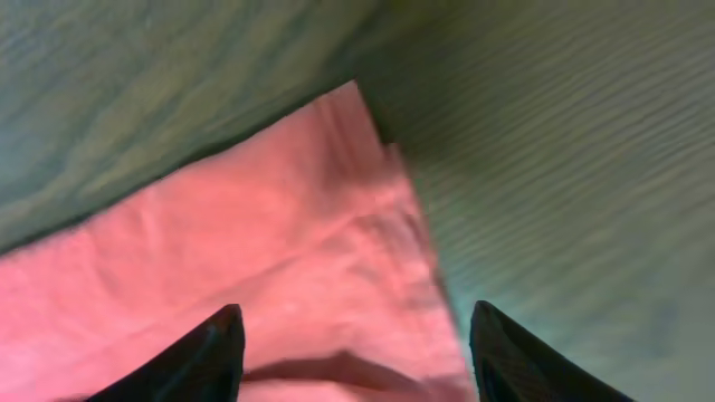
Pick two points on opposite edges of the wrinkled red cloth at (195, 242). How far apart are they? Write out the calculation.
Actual size ~ 20.0 cm
Edge pixels: (39, 242), (427, 242)
Size in the image = 427 - 39 = 388 px
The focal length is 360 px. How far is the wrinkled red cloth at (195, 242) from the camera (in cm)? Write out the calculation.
Distance from the camera = focal length * actual size / size in the image = 360 * 20.0 / 388 = 18.6 cm
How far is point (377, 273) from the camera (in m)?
0.169
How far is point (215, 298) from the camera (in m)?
0.180
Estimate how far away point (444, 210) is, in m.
0.163
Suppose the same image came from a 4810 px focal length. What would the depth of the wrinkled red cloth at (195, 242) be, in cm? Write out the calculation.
Distance from the camera = focal length * actual size / size in the image = 4810 * 20.0 / 388 = 247.9 cm
